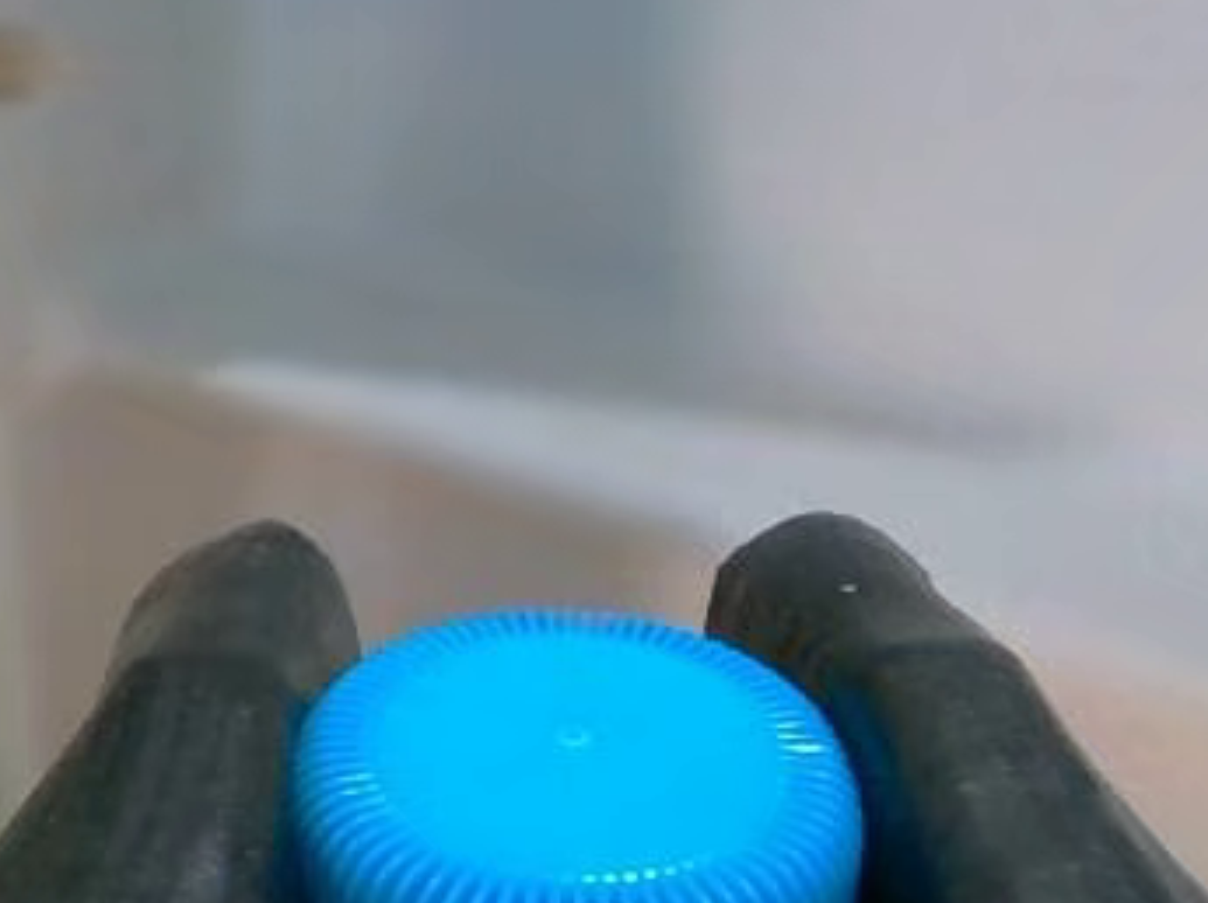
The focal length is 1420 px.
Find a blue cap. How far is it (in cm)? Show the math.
Pixel: (575, 827)
Edge pixels: (302, 901), (849, 901)
Apparent size = 849 - 302 = 547 px
True size: about 2.6 cm
Distance from the camera = focal length * true size / apparent size = 1420 * 2.6 / 547 = 6.7 cm
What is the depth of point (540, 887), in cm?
6.3
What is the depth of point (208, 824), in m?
0.064
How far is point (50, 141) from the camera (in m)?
0.298
